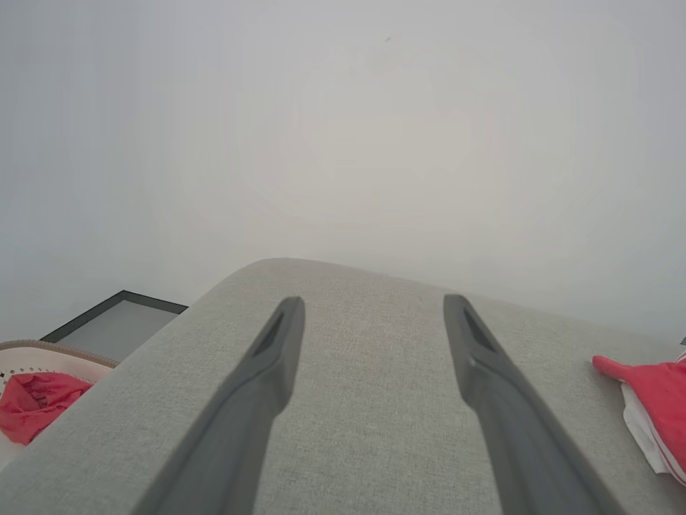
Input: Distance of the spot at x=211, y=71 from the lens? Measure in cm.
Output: 63.7 cm or so.
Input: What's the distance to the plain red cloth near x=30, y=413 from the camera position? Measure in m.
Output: Approximately 0.519 m.
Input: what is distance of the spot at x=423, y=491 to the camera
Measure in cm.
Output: The spot at x=423, y=491 sits about 23.9 cm away.
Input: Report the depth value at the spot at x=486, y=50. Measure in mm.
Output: The depth is 528 mm.
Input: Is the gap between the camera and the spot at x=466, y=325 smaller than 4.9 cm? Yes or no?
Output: No
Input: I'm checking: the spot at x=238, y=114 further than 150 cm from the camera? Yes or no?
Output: No
